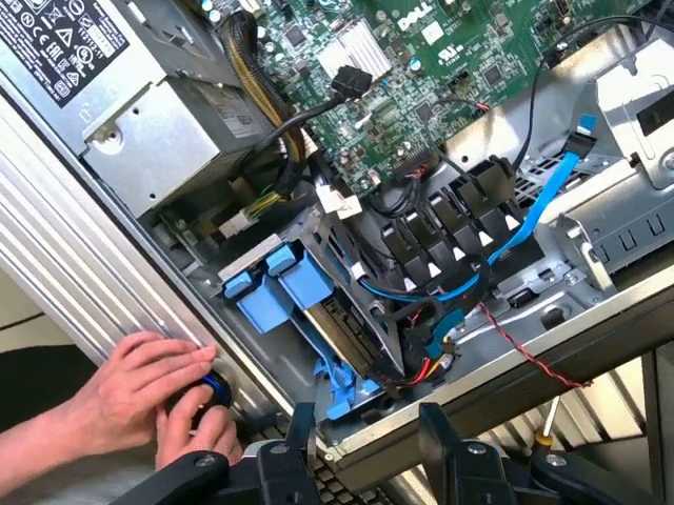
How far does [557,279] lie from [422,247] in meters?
0.093

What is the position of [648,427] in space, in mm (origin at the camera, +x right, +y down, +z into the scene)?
(265, 145, 348)

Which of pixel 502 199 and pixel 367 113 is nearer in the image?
pixel 502 199

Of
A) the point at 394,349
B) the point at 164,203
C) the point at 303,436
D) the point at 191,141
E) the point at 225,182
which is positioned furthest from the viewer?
the point at 225,182

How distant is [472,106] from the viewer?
1.101 ft

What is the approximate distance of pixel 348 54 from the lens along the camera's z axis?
32.1cm

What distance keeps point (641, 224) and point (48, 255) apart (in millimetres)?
530

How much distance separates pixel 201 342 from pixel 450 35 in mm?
380

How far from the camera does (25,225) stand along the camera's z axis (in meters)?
0.420

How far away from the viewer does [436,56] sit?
0.325 m

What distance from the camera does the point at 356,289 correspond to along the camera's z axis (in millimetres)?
281

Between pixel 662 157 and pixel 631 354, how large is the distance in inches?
5.11

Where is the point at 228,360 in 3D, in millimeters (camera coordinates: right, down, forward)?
(-119, 113, 456)

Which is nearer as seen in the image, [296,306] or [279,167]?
[296,306]

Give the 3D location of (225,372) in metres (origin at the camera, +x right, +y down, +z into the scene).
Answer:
(-0.121, 0.127, 0.455)

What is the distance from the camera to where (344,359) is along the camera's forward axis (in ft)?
0.867

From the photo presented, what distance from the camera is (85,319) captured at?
0.451 metres

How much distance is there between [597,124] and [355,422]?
9.93 inches

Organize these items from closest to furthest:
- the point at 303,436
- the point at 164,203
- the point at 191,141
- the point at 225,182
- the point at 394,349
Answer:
1. the point at 303,436
2. the point at 191,141
3. the point at 164,203
4. the point at 394,349
5. the point at 225,182

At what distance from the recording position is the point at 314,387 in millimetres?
308

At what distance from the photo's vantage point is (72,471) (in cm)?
47.6

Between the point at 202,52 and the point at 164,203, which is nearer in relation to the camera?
the point at 164,203

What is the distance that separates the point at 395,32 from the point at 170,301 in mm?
336
